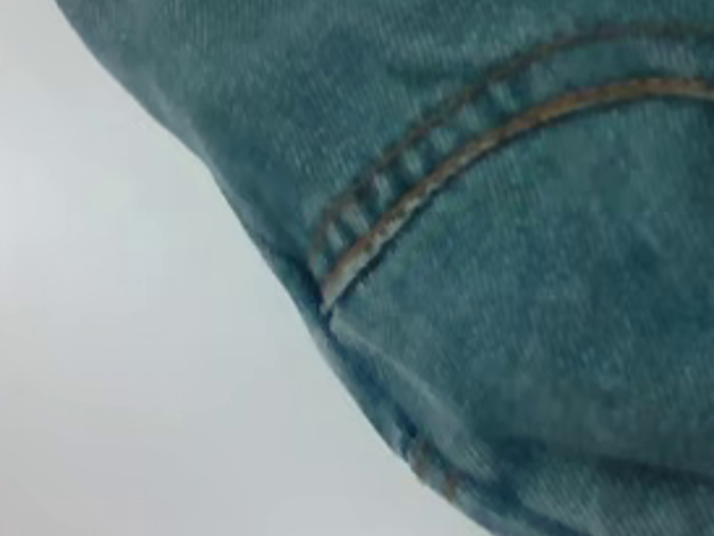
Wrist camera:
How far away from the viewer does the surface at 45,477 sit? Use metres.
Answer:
0.267m.
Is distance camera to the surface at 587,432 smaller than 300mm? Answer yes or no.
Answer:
Yes.
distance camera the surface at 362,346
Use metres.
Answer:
0.212m.
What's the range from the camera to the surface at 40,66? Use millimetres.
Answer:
279mm.
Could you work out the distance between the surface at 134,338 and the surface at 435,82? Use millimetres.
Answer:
85mm.
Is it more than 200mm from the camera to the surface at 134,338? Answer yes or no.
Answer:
Yes.
